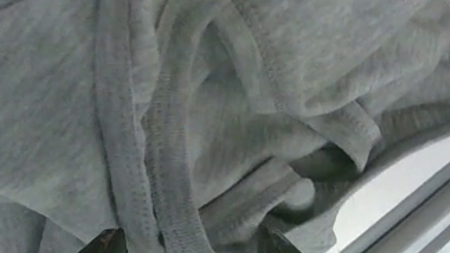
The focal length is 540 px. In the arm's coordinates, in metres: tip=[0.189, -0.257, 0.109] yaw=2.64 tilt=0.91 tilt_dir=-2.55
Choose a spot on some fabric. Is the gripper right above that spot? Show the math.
Fabric: pixel (165, 38)
Spot straight below the gripper: (148, 224)
Gap right in the image ~ 0.001 m
Gap up in the image ~ 0.056 m
Image right, in the arm's axes = (cos(yaw), sin(yaw)) = (cos(2.64), sin(2.64)) = (-0.877, 0.481)
Image up, in the arm's axes = (-sin(yaw), cos(yaw)) = (-0.481, -0.877)
Move = gap right * image right + gap up * image up = 0.001 * (-0.877, 0.481) + 0.056 * (-0.481, -0.877) = (-0.028, -0.049) m
Goal = tip + move = (0.189, -0.257) + (-0.028, -0.049) = (0.161, -0.306) m
Distance to move = sqrt((-0.028)**2 + (-0.049)**2) = 0.056 m
Lined up (within 0.02 m)? 0.056 >= 0.02, so no
